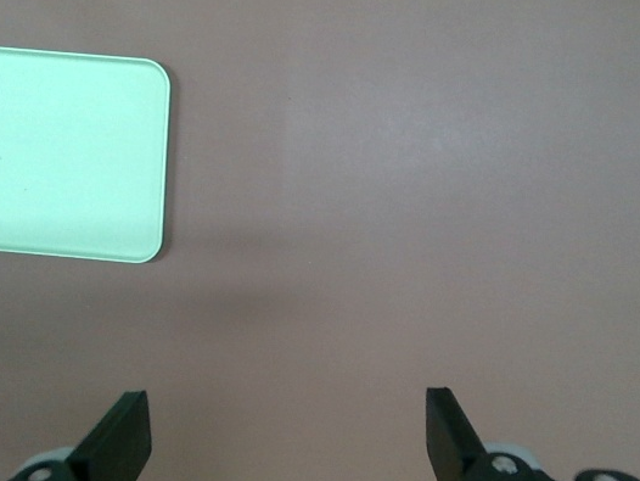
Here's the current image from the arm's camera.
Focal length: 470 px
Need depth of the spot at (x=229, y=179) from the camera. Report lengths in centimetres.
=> 61.9 cm
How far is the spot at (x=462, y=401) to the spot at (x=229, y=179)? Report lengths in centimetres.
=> 43.9 cm
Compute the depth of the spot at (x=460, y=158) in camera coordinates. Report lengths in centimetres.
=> 60.9 cm
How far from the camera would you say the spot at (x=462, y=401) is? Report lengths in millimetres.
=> 655 mm
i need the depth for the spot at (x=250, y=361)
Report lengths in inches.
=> 25.7 in
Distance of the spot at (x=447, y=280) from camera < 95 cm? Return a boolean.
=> true
